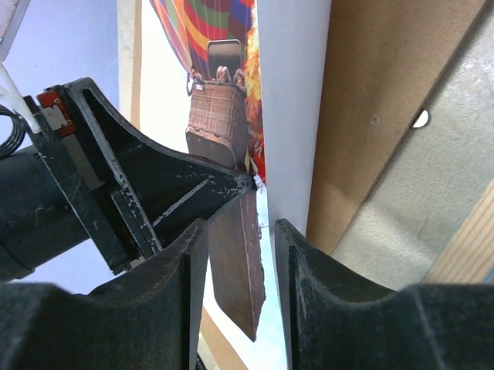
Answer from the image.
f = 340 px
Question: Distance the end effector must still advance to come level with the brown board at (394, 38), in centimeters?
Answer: 4.7 cm

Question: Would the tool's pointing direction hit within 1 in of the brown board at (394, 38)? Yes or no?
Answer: no

